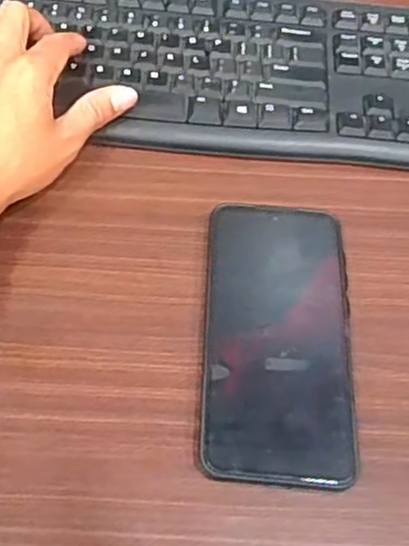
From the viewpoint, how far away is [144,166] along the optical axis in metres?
0.440

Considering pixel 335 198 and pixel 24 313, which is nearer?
pixel 24 313

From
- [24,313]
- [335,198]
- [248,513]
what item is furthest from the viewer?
[335,198]

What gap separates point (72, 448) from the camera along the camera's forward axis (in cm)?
35.7

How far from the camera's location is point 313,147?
0.448 meters

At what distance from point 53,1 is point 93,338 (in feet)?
0.870

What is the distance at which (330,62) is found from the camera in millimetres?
478

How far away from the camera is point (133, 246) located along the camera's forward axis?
1.365ft

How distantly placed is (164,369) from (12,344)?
0.087m

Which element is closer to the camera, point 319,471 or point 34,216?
point 319,471

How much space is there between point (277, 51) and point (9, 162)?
0.713 feet

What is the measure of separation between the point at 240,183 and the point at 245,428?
0.159m

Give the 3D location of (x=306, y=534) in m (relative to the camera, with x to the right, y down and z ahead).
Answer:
(0.048, 0.126, 0.350)

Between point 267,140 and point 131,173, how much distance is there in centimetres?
9.4

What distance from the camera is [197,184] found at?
0.437m

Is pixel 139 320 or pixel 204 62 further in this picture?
pixel 204 62

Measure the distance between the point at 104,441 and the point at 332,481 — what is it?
0.116 meters

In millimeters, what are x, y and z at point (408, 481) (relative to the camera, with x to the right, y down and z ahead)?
(103, 105, 369)

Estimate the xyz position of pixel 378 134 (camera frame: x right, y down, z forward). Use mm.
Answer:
(115, -94, 454)

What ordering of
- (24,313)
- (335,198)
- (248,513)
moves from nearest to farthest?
(248,513)
(24,313)
(335,198)

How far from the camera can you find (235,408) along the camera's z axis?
366 mm

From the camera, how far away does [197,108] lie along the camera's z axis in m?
0.448

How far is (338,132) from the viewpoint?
453 mm
